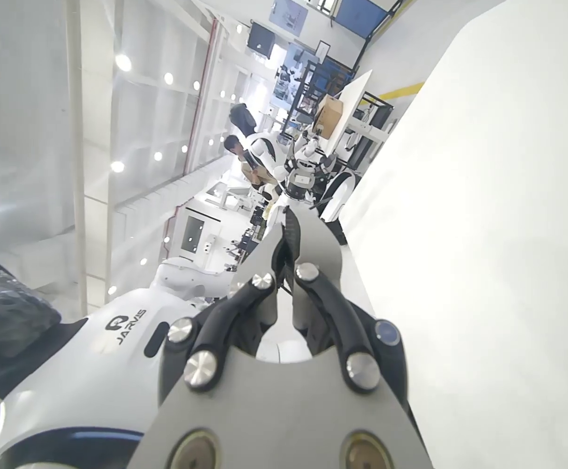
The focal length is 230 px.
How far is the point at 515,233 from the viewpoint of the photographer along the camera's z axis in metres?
0.238

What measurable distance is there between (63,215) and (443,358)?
477.7 centimetres

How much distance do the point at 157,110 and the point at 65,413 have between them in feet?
16.633

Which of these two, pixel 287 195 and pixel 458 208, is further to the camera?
pixel 287 195

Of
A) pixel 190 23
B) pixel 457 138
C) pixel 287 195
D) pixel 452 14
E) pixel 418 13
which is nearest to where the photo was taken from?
pixel 457 138

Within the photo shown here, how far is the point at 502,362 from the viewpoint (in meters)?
0.210

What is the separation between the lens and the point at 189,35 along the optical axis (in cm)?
401.8

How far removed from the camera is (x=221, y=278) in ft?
2.363

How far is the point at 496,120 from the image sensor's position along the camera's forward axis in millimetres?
307

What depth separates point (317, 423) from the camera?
0.054 meters

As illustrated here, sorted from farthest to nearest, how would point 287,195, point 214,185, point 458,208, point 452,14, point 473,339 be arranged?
1. point 214,185
2. point 452,14
3. point 287,195
4. point 458,208
5. point 473,339

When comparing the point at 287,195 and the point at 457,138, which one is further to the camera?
the point at 287,195

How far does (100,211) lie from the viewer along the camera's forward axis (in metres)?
3.539

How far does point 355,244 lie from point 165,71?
5123mm

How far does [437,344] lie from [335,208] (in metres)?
1.694

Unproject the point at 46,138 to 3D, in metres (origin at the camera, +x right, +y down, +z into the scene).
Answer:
(-3.049, -1.239, 2.704)

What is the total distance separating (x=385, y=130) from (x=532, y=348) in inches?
94.77

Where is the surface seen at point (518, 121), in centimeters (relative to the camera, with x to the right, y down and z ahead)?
(32.6, -15.6, 27.4)

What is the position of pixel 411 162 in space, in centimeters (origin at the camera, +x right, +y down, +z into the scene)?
(29.9, -16.7, 47.0)

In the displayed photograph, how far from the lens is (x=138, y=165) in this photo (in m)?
4.186

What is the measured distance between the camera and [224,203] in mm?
5800

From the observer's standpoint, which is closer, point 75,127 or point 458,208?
point 458,208

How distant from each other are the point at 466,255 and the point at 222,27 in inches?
253.77
